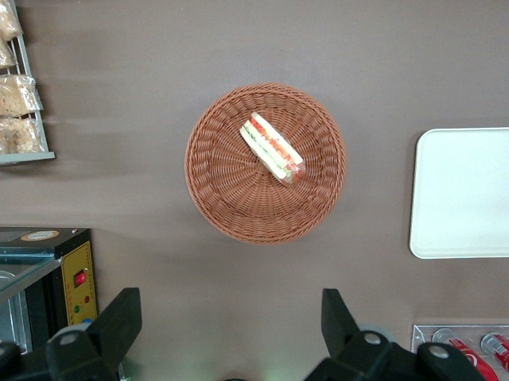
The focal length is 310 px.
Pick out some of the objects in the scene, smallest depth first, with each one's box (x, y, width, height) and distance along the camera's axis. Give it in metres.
- wrapped bread: [239, 112, 66, 75]; 0.510 m
- black and yellow machine: [0, 227, 98, 125]; 0.522 m
- wrapped bread: [0, 75, 42, 42]; 0.551 m
- gray wire rack: [0, 0, 55, 165]; 0.565 m
- wrapped bread: [0, 117, 44, 36]; 0.565 m
- round wicker basket: [185, 83, 162, 161]; 0.609 m
- white tray: [410, 127, 99, 132]; 0.626 m
- white tray: [411, 325, 98, 56]; 0.678 m

